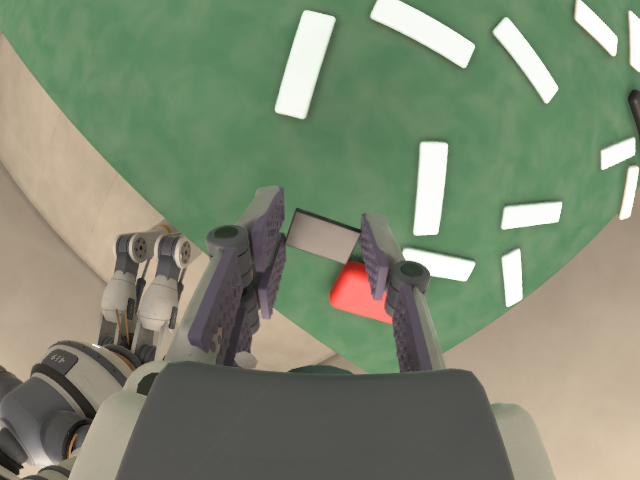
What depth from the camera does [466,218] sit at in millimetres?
268

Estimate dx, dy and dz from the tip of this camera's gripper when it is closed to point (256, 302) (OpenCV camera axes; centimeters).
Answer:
(-2.7, 2.3, -2.3)

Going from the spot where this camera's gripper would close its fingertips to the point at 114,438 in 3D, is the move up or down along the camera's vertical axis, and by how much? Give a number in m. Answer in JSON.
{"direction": "down", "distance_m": 0.029}

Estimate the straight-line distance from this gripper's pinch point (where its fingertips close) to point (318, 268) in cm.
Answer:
17.1

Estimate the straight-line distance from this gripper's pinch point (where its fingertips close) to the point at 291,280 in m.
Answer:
0.185

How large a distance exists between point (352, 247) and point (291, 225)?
0.111 feet

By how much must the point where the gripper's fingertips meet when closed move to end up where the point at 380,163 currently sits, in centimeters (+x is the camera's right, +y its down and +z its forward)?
(5.4, -7.1, 11.2)

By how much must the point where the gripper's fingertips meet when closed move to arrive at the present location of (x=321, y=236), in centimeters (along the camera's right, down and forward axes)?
(0.0, -0.4, 1.2)

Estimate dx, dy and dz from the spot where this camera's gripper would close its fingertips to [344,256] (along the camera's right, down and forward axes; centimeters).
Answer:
(1.2, 0.7, 1.8)

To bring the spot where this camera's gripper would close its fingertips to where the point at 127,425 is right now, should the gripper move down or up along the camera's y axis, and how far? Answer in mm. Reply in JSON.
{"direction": "down", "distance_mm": 28}

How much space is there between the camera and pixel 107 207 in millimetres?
1108

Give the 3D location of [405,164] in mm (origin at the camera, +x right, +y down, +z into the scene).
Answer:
(79, -69, 244)

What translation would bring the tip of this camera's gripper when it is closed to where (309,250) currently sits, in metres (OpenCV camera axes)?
(-0.007, 0.004, 0.017)

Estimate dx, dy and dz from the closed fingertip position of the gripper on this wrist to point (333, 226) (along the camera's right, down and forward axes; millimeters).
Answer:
(6, -9, 9)

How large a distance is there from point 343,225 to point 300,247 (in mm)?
26

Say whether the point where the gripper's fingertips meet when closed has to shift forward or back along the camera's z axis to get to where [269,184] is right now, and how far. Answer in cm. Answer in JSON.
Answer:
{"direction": "forward", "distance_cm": 12.4}

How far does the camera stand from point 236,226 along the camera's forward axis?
0.318ft

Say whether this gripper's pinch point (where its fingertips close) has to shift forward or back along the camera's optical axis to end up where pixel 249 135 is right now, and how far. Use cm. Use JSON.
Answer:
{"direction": "forward", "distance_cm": 10.1}

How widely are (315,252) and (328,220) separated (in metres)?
0.020

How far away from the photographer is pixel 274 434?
0.055 ft
